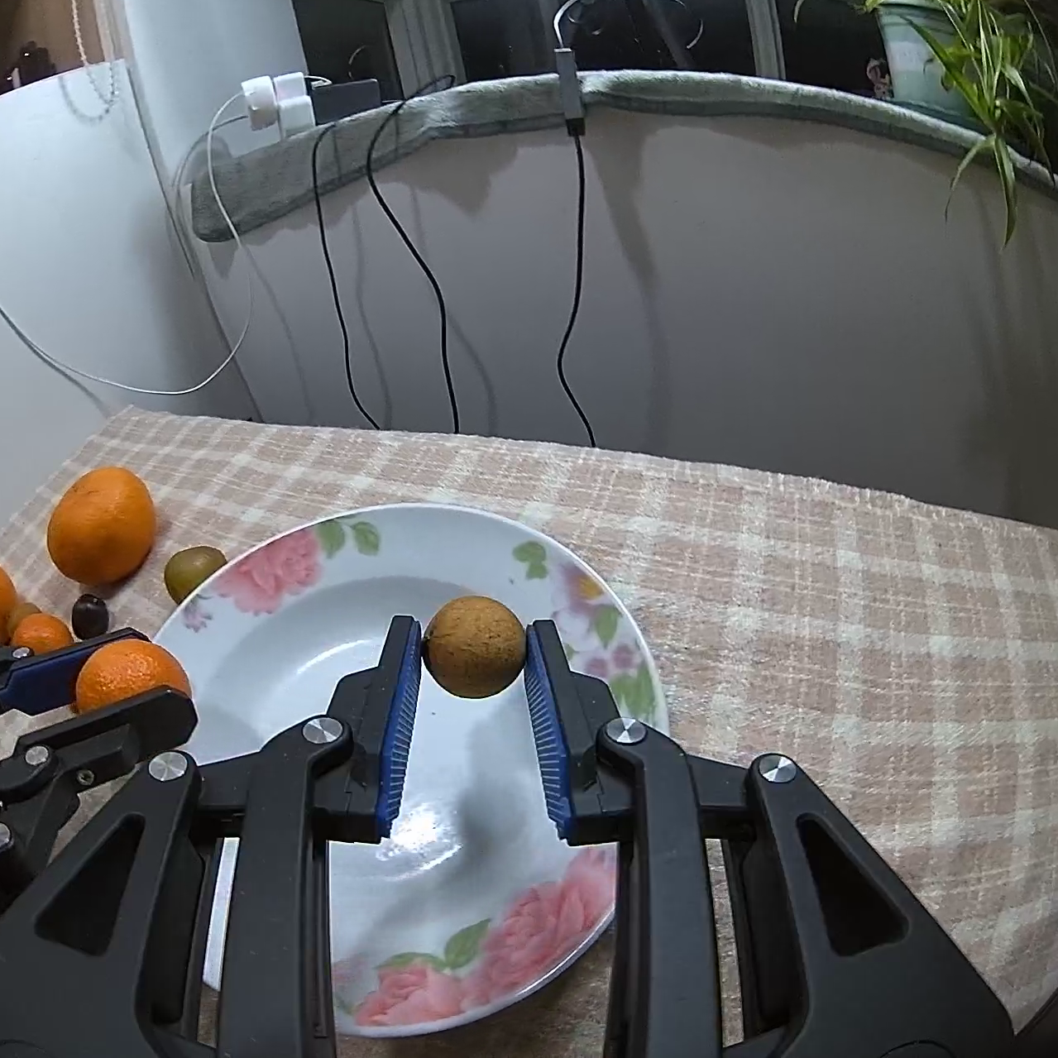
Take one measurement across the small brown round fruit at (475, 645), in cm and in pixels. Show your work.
Physical size ≈ 2.4 cm
Edge pixels: (475, 596), (475, 698)
Size in the image = 698 − 596 = 102 px
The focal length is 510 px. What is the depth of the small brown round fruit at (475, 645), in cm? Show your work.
Distance = focal length × physical size ÷ size in the image = 510 × 2.4 ÷ 102 = 12.0 cm
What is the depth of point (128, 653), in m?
0.121
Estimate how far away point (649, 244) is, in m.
0.319
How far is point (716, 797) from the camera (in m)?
0.065
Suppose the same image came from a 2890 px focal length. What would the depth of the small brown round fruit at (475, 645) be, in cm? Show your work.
Distance = focal length × physical size ÷ size in the image = 2890 × 2.4 ÷ 102 = 68.0 cm
